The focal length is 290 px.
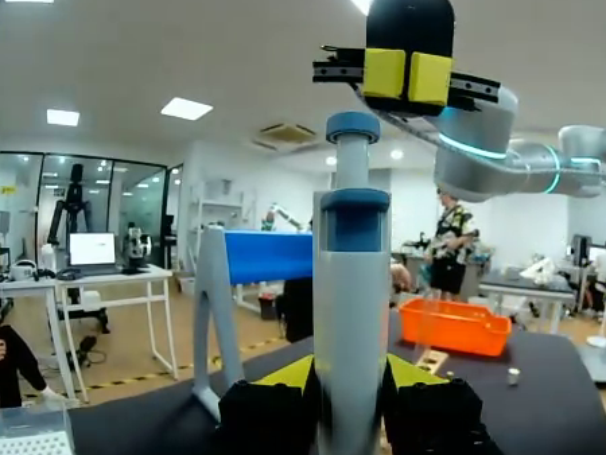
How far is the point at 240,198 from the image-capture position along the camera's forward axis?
5257 mm

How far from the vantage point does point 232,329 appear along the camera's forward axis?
0.31 m

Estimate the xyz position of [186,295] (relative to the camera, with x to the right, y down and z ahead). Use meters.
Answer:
(-1.802, 0.987, 4.024)

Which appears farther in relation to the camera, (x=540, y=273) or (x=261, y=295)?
(x=261, y=295)

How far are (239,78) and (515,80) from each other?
2.82m

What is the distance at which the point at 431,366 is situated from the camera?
35.2 centimetres

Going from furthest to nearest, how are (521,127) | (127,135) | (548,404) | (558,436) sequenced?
(127,135) → (521,127) → (548,404) → (558,436)

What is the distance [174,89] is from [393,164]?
4.35 m

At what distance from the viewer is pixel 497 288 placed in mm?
1493

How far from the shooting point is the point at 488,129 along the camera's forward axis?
294mm

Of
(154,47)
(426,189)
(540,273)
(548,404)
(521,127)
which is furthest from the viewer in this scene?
(426,189)

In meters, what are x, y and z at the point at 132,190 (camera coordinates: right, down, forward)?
(-3.504, -0.807, 5.070)

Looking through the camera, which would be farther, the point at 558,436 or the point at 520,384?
the point at 520,384

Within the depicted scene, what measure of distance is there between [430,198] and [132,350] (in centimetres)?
543.7

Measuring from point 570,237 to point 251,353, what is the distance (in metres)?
5.39

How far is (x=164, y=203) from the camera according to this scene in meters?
5.55

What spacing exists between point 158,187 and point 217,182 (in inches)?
66.87

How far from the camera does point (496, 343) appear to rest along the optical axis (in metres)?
0.51

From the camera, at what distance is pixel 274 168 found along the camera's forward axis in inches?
229.45

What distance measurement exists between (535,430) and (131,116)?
4.89 metres

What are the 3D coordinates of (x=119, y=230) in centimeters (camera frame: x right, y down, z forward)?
(-368.3, -1.5, 484.2)

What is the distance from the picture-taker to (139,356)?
1.90 m
